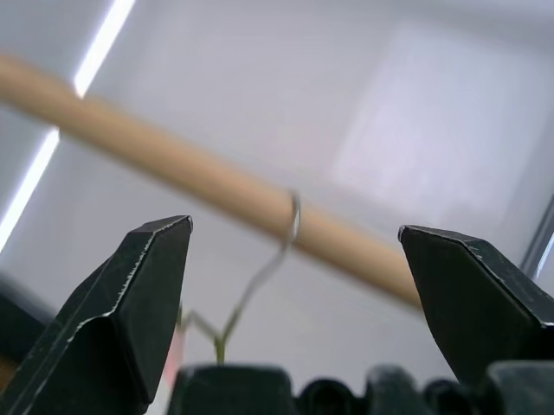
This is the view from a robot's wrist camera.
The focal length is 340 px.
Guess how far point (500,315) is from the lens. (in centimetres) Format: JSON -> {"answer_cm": 6.5}
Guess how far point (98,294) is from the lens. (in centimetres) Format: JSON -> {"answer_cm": 6.1}
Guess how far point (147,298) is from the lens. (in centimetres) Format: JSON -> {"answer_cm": 6.8}
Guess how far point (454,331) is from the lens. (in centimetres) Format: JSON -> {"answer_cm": 7.9}
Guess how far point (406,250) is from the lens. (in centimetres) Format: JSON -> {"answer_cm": 10.5}
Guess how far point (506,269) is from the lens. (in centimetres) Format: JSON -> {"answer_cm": 6.9}
